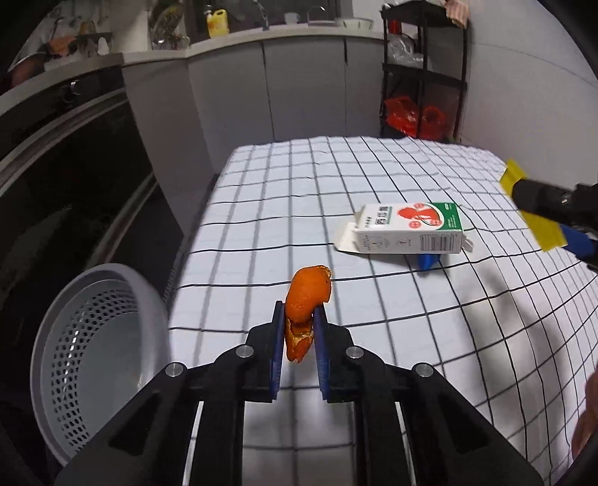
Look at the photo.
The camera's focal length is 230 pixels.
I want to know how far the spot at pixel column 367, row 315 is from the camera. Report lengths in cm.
Approx. 17.9cm.
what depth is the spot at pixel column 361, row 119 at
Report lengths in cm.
Approx. 94.9cm.
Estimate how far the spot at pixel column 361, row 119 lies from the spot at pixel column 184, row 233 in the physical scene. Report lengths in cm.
Approx. 94.0cm.
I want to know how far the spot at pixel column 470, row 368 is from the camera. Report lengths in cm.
Approx. 13.0cm.
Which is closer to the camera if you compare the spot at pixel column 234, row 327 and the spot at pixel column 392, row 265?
The spot at pixel column 234, row 327.
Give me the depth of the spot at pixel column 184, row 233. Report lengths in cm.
Approx. 79.8cm.
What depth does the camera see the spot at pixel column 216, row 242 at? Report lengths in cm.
Approx. 25.0cm.
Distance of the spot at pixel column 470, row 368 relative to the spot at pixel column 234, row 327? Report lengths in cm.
Approx. 20.2cm.
